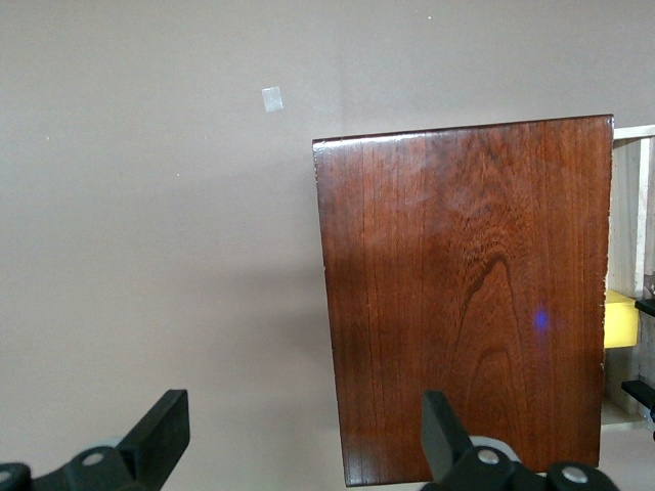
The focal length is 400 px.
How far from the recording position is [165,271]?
0.57 metres

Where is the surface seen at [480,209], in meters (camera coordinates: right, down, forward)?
(0.132, -0.036, 0.348)

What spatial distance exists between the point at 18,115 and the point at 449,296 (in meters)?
0.60

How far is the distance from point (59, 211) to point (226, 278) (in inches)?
9.95

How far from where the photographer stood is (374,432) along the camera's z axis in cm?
38.7

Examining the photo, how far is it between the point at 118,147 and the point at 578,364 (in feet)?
1.99

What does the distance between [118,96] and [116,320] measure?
318 millimetres

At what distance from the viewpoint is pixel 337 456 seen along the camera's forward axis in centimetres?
62.3

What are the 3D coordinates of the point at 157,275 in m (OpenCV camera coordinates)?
(-0.251, 0.037, 0.572)

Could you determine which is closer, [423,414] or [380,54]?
[423,414]

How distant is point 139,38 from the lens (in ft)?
1.69

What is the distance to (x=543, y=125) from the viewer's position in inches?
13.21

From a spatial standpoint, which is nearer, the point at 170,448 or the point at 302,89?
the point at 170,448

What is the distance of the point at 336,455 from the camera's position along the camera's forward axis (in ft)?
2.04

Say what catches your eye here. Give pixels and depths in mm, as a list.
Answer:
- block (618,319): 406 mm

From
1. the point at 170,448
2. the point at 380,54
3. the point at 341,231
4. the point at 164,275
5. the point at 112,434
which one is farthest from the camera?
the point at 112,434

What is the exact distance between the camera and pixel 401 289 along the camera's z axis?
0.36 meters

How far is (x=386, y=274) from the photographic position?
35.8cm
